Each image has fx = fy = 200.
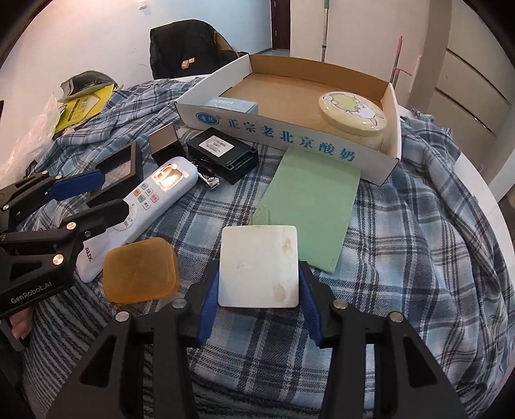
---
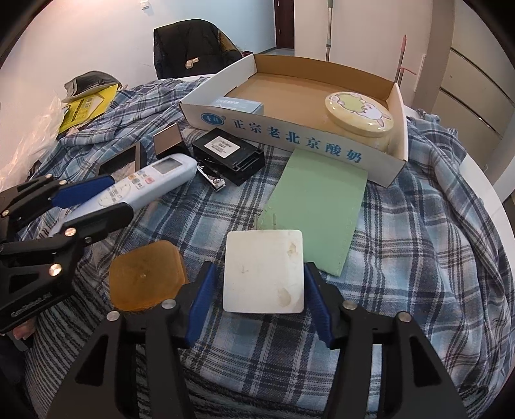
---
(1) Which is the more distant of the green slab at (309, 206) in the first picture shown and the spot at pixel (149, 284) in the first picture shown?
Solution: The green slab at (309, 206) in the first picture shown
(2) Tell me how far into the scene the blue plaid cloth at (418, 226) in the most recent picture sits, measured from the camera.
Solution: 123 mm
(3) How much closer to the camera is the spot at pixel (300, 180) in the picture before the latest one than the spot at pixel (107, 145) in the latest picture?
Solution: 81 mm
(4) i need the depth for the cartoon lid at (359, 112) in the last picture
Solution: 138 mm
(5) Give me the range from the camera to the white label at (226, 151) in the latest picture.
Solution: 169 mm
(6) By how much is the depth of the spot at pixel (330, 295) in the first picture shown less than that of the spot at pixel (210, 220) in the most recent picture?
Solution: 70 mm
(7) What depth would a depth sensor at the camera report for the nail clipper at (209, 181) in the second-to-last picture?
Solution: 159 mm
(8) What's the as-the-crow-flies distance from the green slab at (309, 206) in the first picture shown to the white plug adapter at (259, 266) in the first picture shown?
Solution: 64 mm
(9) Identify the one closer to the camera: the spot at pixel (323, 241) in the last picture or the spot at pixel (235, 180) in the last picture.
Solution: The spot at pixel (323, 241) in the last picture
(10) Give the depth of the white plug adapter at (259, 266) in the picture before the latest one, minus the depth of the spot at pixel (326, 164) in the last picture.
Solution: -51 mm
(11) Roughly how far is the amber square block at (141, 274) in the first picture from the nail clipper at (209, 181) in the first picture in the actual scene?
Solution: 90 mm
